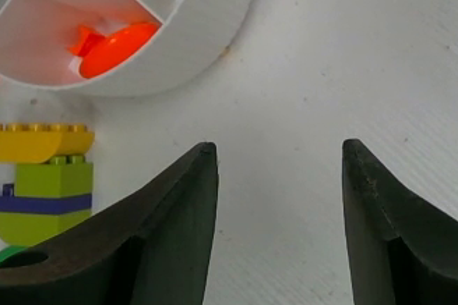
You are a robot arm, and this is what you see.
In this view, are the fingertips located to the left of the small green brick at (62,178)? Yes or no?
No.
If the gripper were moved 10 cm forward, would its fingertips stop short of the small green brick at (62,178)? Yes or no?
No.
